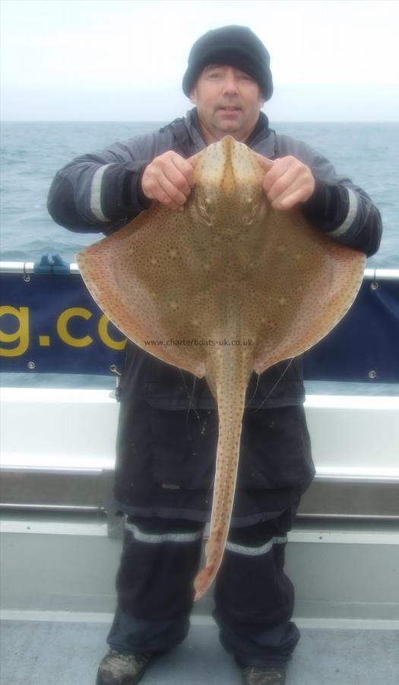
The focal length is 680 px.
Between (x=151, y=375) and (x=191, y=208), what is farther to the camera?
(x=151, y=375)

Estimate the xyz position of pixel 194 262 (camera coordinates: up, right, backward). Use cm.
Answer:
(24, -2, -204)

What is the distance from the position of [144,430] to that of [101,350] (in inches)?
30.5

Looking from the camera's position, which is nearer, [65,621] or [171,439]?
[171,439]

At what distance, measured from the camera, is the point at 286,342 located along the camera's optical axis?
7.02ft

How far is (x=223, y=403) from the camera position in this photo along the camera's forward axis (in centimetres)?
210

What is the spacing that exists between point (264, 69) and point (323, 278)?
0.86m

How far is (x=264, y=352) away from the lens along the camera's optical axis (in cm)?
215

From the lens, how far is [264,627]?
2744 mm

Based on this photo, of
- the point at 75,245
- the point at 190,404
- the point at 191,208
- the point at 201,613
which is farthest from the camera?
the point at 75,245

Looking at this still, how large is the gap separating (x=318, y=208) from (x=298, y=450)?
0.94 meters

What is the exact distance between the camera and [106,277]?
212cm

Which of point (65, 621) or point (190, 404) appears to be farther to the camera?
point (65, 621)

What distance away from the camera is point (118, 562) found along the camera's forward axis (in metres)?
3.12

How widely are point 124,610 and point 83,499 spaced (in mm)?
593

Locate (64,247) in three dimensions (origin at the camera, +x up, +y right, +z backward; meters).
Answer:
(1.45, -2.07, -10.41)

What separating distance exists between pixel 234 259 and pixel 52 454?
160cm

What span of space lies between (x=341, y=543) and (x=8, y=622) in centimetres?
156

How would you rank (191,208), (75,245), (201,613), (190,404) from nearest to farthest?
1. (191,208)
2. (190,404)
3. (201,613)
4. (75,245)

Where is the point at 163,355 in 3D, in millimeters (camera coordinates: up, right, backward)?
(-42, -115, -2143)

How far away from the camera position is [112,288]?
6.95ft

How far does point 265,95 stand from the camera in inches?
101

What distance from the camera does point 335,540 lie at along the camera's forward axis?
3062 mm
